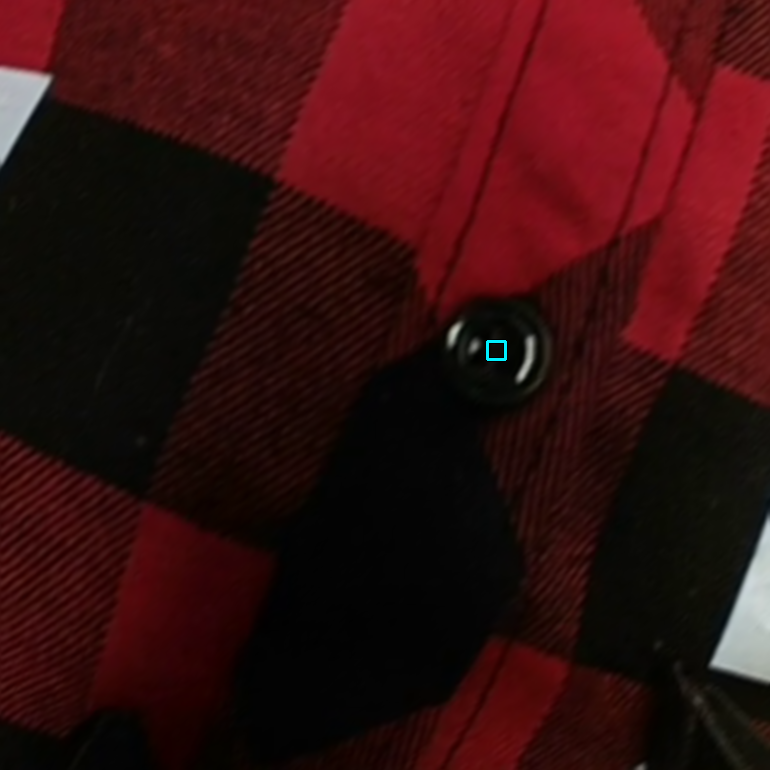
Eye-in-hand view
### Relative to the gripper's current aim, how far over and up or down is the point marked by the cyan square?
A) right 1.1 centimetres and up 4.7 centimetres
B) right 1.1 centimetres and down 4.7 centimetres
A) right 1.1 centimetres and up 4.7 centimetres

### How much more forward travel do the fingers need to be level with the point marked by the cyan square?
1.7 centimetres

